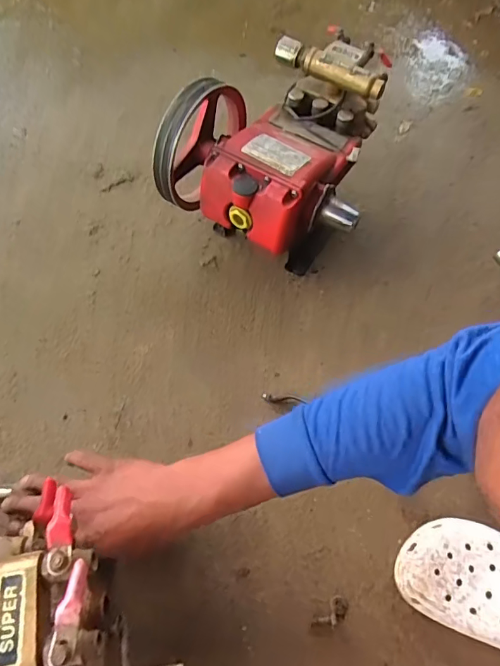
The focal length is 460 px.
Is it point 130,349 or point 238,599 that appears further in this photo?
point 130,349

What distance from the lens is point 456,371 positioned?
0.34 meters

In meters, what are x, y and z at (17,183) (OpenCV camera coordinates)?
(-0.419, -0.270, 0.829)

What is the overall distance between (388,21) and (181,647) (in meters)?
1.42

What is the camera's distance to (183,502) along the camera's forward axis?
388 millimetres

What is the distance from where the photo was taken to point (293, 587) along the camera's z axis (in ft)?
1.68

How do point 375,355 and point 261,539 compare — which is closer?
point 261,539

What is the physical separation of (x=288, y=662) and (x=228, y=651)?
2.49 inches

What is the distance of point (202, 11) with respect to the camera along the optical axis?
114.7 cm

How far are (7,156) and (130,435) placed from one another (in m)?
0.61

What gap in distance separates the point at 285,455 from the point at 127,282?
440 millimetres

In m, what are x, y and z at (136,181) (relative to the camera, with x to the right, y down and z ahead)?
(-0.203, -0.270, 0.821)

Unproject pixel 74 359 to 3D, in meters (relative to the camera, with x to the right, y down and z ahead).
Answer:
(-0.248, 0.038, 0.649)

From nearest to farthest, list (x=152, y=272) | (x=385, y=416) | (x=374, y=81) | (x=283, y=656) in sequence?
(x=385, y=416) < (x=283, y=656) < (x=374, y=81) < (x=152, y=272)

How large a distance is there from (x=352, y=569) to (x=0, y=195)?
810mm

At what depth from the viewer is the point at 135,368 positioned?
2.103ft

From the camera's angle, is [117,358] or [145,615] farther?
[117,358]

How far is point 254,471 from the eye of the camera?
387 mm

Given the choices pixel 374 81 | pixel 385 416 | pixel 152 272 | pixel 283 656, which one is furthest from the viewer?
pixel 152 272

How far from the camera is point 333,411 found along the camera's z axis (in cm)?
37.4

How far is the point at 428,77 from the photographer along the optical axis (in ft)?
3.33

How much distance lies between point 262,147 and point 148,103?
422 millimetres

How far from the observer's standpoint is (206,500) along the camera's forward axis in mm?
386
